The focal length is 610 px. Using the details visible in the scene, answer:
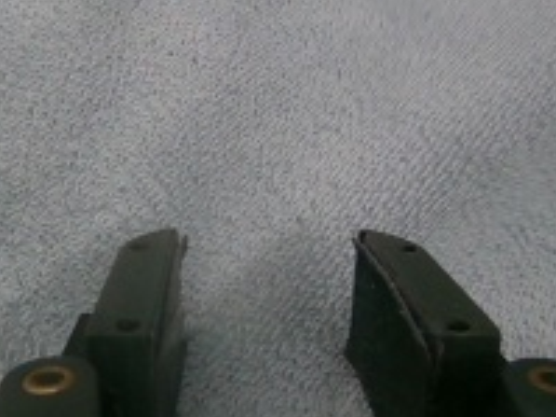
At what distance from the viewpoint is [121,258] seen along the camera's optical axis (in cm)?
8.7

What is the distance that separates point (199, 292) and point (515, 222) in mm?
80

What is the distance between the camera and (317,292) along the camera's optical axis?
0.111 meters

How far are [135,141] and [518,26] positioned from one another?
13.2 centimetres

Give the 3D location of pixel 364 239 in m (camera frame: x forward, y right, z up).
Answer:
(0.100, 0.014, -0.005)

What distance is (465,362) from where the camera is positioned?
7.3cm

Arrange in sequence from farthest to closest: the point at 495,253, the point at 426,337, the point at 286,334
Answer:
the point at 495,253, the point at 286,334, the point at 426,337

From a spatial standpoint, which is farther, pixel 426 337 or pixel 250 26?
pixel 250 26

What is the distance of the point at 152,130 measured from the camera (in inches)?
4.94

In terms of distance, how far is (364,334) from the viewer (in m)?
0.095

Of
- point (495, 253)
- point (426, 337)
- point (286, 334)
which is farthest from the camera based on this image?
point (495, 253)

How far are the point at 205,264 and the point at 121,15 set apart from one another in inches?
2.96

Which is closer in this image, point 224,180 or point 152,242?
point 152,242

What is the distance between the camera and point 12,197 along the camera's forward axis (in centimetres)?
10.2

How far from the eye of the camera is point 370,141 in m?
0.148

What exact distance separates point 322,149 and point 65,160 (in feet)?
0.189

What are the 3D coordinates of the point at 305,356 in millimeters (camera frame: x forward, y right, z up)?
(100, 4, -25)

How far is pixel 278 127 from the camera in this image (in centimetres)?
14.1

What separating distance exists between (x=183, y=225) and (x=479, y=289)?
61mm

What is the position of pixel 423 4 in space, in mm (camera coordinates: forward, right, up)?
(190, 42, 60)

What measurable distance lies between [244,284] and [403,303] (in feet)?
0.110

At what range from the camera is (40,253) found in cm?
9.6

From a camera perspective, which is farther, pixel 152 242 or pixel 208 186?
pixel 208 186
